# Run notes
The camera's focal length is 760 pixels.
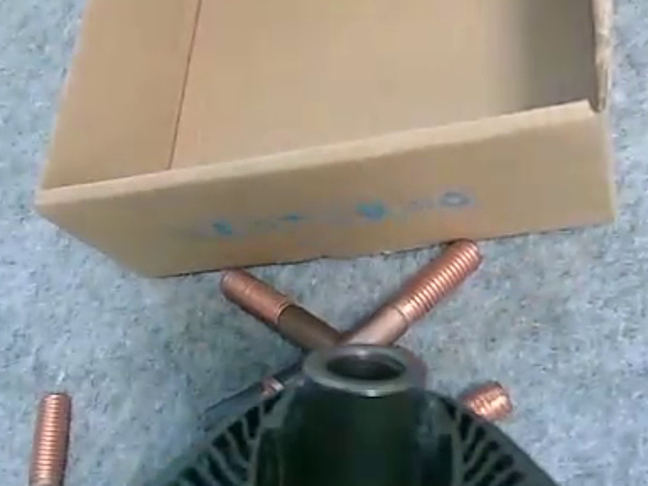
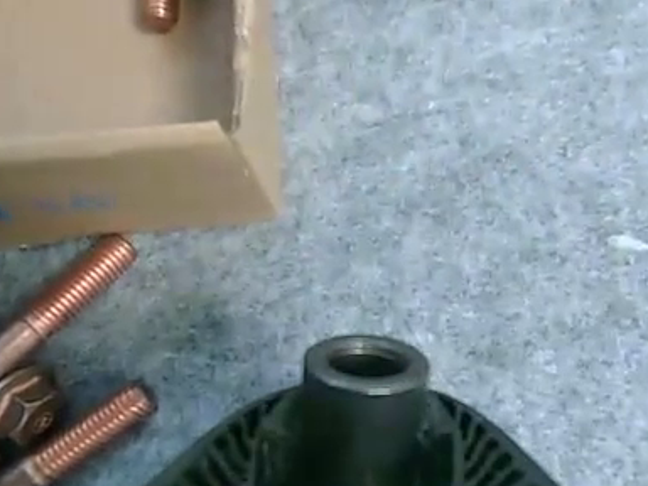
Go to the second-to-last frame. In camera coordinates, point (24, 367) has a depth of 0.268 m.
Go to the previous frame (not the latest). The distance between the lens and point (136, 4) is 0.272 m.
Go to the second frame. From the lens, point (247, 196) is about 0.175 m away.
